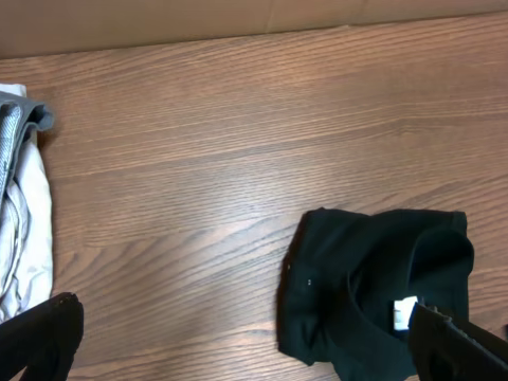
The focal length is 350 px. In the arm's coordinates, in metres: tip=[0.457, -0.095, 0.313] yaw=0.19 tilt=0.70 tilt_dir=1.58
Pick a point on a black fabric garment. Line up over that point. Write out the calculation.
Black fabric garment: pixel (365, 260)
Spot straight below the gripper: (205, 282)
Gap right in the picture ~ 0.175 m
Gap up in the picture ~ 0.024 m
Picture right, in the arm's axes = (cos(yaw), sin(yaw)) = (cos(0.19), sin(0.19)) = (0.982, 0.189)
Picture up, in the arm's axes = (-sin(yaw), cos(yaw)) = (-0.189, 0.982)
Move = gap right * picture right + gap up * picture up = 0.175 * (0.982, 0.189) + 0.024 * (-0.189, 0.982) = (0.167, 0.057) m
Target = tip + move = (0.457, -0.095) + (0.167, 0.057) = (0.624, -0.038) m
Distance to move = sqrt(0.167**2 + 0.057**2) = 0.176 m
Lined up before the move (within 0.02 m)? 0.176 >= 0.02, so no
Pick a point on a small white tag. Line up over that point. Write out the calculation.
Small white tag: pixel (402, 308)
Spot straight below the gripper: (205, 282)
Gap right in the picture ~ 0.197 m
Gap up in the picture ~ -0.024 m
Picture right, in the arm's axes = (cos(yaw), sin(yaw)) = (cos(0.19), sin(0.19)) = (0.982, 0.189)
Picture up, in the arm's axes = (-sin(yaw), cos(yaw)) = (-0.189, 0.982)
Move = gap right * picture right + gap up * picture up = 0.197 * (0.982, 0.189) + (-0.024) * (-0.189, 0.982) = (0.198, 0.014) m
Target = tip + move = (0.457, -0.095) + (0.198, 0.014) = (0.655, -0.081) m
Distance to move = sqrt(0.198**2 + 0.014**2) = 0.198 m
Lined up before the move (within 0.02 m)? 0.198 >= 0.02, so no
